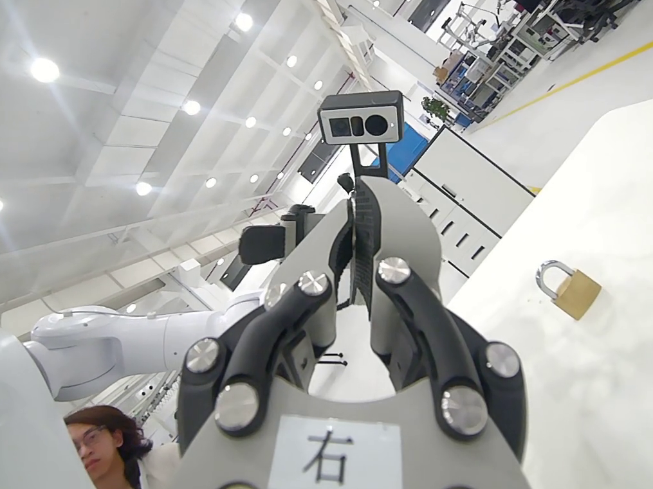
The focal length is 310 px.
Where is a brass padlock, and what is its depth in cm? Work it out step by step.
Pixel: (578, 290)
Opposite edges: (553, 302), (576, 270)
Span in the image = sqrt((576 - 553)**2 + (302 - 270)**2) = 39 px
Actual span ~ 4.1 cm
Depth = focal length * actual span / span in the image = 310 * 4.1 / 39 = 32.6 cm
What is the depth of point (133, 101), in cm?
291.5
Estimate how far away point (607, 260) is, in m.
0.32
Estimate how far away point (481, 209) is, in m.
1.99
